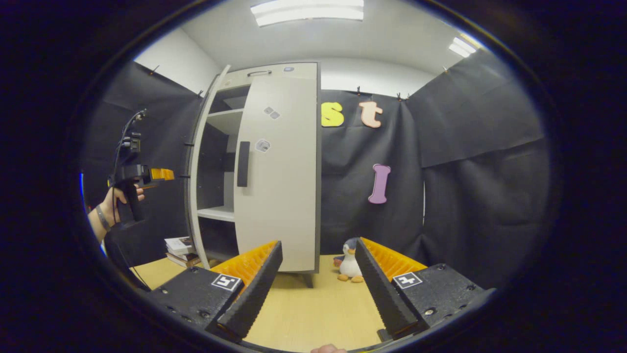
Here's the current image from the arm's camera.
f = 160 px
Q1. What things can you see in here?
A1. There's a pale cabinet with a door open, a plush toy, colourful letters on black fabric, a small stack at the left, gripper jaws and a hand holding a device.

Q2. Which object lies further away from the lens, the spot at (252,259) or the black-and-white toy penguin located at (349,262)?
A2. the black-and-white toy penguin located at (349,262)

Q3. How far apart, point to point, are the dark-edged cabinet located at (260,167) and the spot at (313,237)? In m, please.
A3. 0.305 m

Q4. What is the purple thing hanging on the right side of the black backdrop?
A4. It is a purple letter shaped like a capital I.

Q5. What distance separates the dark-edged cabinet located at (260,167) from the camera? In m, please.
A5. 0.460 m

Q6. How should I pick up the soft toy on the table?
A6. Squeeze its body gently and lift.

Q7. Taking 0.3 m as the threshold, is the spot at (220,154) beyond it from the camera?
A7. yes

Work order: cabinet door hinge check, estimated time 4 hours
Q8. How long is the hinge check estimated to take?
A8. The hinge check is estimated to take 4 hours.

